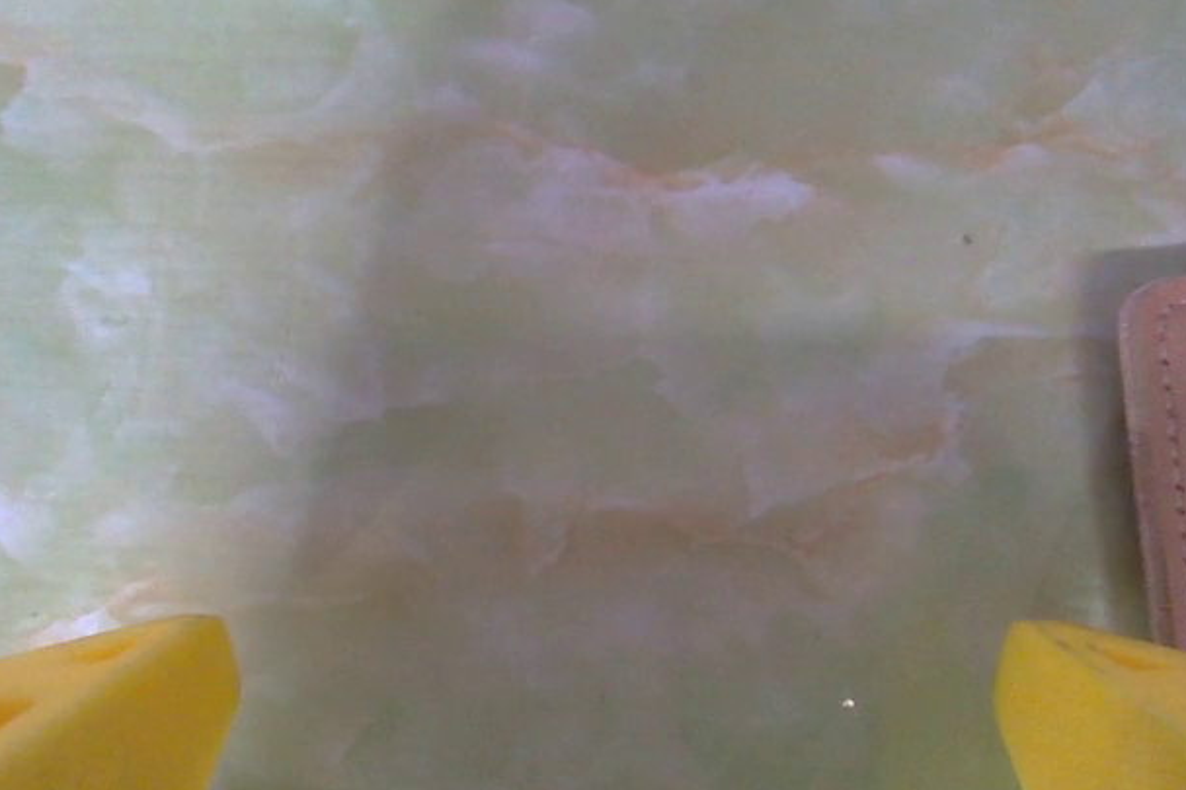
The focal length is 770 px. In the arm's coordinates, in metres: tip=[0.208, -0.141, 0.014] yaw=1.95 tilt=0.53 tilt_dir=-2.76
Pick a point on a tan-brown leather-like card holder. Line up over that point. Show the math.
Tan-brown leather-like card holder: pixel (1175, 322)
Where the gripper would land: (613, 602)
Error right in the picture ≈ 0.071 m
Error up in the picture ≈ 0.036 m
Picture right, in the arm's axes = (cos(yaw), sin(yaw)) = (cos(1.95), sin(1.95)) = (-0.370, 0.929)
Picture up, in the arm's axes = (-sin(yaw), cos(yaw)) = (-0.929, -0.370)
Move = error right × picture right + error up × picture up = 0.071 × (-0.370, 0.929) + 0.036 × (-0.929, -0.370) = (-0.060, 0.053) m
Goal = tip + move = (0.208, -0.141) + (-0.060, 0.053) = (0.148, -0.088) m
Length of the move = √((-0.060)² + 0.053²) = 0.080 m
Lined up before the move (within 0.02 m)? 0.080 ≥ 0.02, so no
